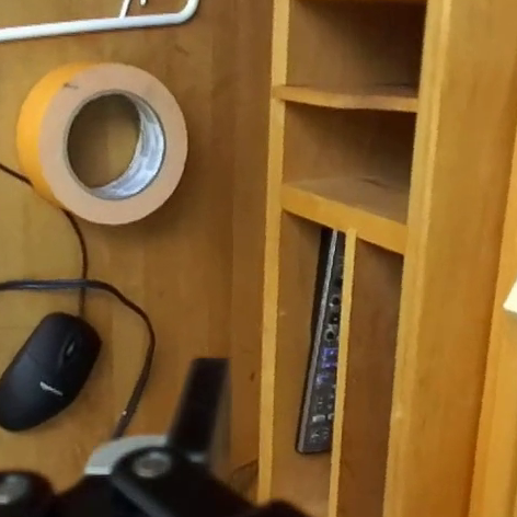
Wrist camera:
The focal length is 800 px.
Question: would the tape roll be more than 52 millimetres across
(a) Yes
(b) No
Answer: a

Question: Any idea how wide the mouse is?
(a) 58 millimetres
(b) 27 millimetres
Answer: a

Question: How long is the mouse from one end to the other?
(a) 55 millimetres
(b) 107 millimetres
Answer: b

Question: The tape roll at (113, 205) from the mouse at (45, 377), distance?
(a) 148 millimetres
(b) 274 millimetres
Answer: a

